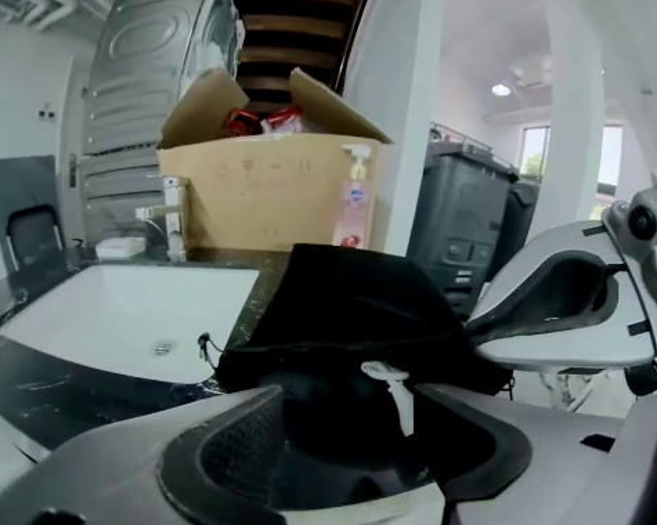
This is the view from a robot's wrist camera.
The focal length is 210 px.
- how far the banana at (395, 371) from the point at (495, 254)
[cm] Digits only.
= banana not found
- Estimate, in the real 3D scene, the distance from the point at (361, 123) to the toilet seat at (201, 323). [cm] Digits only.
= not found
